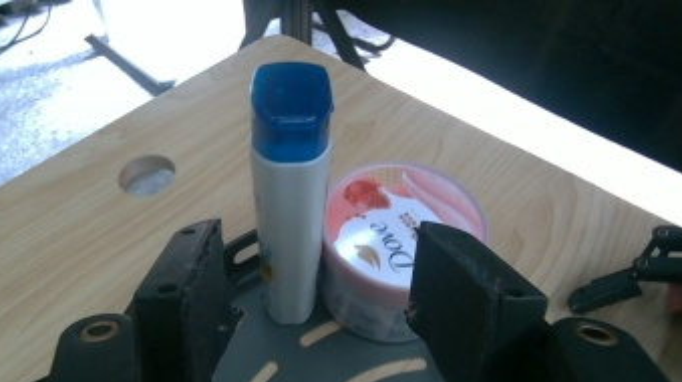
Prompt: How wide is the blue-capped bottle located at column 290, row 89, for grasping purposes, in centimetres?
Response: Approximately 3.2 centimetres.

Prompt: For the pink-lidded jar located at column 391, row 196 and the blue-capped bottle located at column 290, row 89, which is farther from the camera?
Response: The pink-lidded jar.

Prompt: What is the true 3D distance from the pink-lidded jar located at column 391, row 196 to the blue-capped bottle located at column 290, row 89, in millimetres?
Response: Approximately 118 millimetres.

